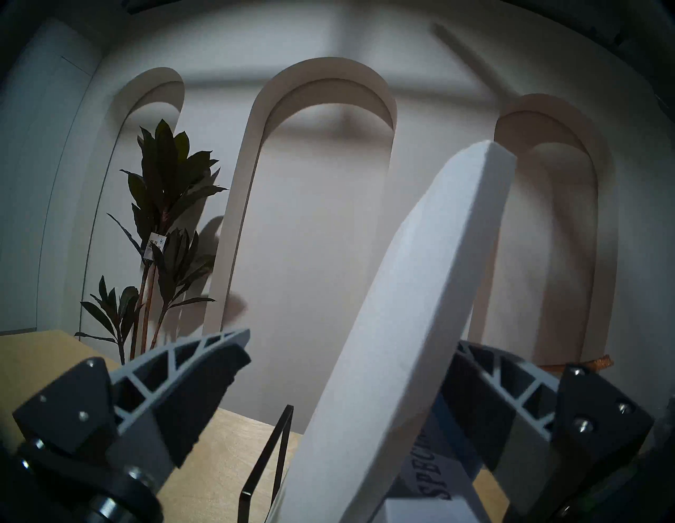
1. Quick one: depth of the spot at pixel (231, 465)?
0.30 m.
2. how about the spot at pixel (178, 307), is it farther than 3 m from the camera
True or false?
False.
3. Let me check the distance from the spot at pixel (252, 384) to the spot at pixel (374, 72).
1.88 m.
4. Give the depth of the spot at pixel (252, 384) relative to the camera.
1.44 m.
